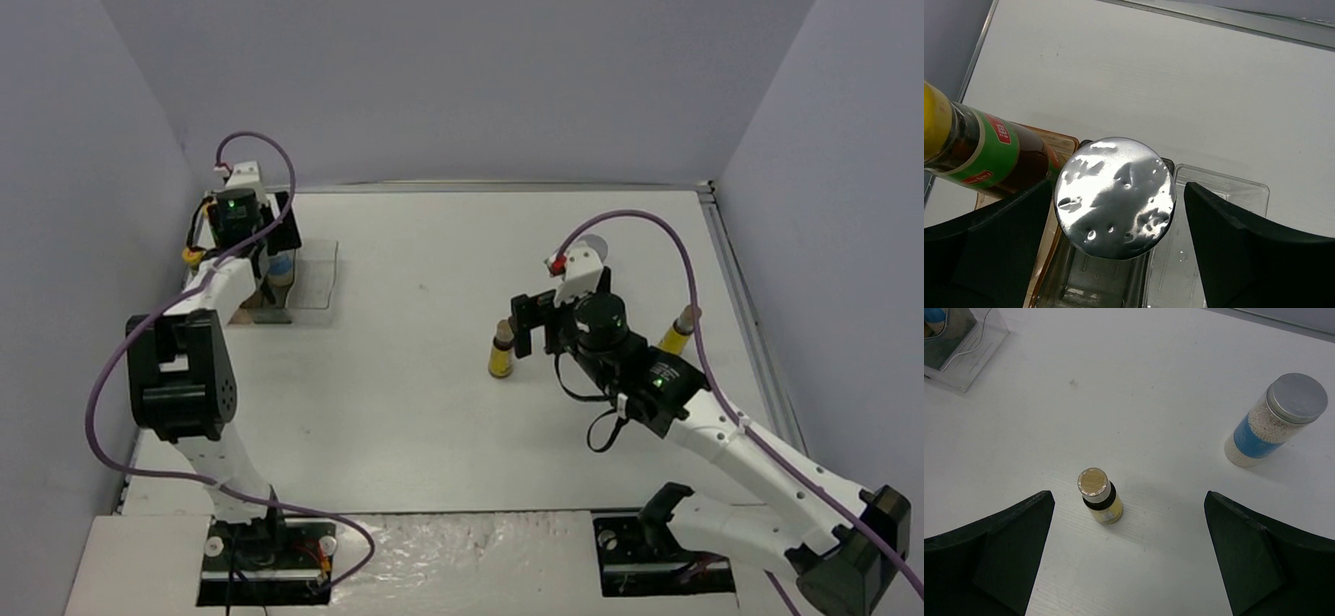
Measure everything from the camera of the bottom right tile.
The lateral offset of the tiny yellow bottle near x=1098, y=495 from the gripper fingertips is 26 mm left.
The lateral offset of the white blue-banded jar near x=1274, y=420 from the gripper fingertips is 158 mm right.
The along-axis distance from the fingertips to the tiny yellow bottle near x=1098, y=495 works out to 45 mm.
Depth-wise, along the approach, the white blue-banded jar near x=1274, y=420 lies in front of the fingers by 130 mm.
